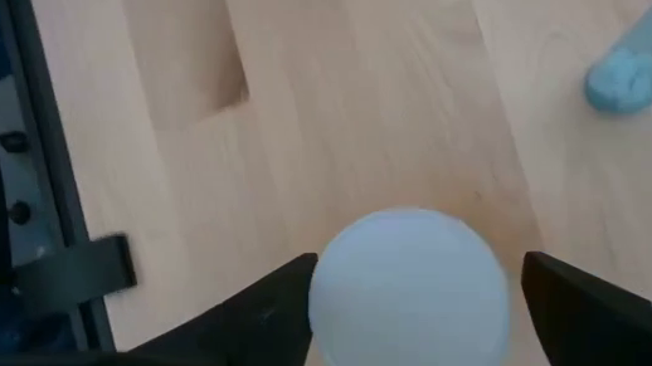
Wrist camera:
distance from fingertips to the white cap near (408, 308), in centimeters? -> 2.0 cm
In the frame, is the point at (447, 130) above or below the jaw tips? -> Above
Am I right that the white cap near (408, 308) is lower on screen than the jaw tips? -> Yes
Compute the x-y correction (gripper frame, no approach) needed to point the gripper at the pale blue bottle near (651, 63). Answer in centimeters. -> Right by 5.9 cm, up by 5.2 cm
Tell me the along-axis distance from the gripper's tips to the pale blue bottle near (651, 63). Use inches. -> 0.6 in
